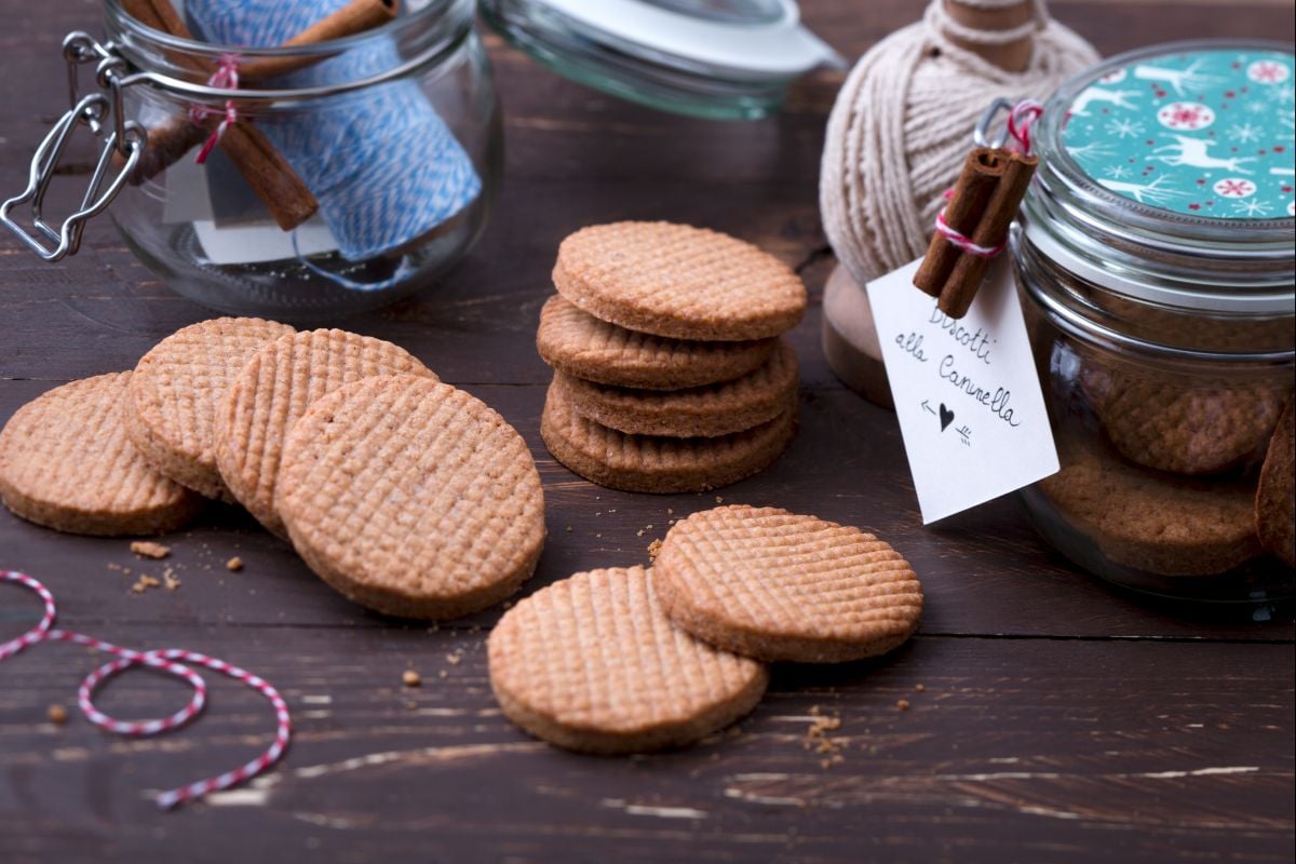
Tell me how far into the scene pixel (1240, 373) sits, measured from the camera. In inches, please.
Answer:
20.4 in.
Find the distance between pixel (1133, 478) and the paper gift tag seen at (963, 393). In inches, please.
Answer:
1.9 in.
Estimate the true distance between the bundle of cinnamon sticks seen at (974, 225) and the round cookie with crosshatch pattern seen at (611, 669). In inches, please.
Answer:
5.7 in.
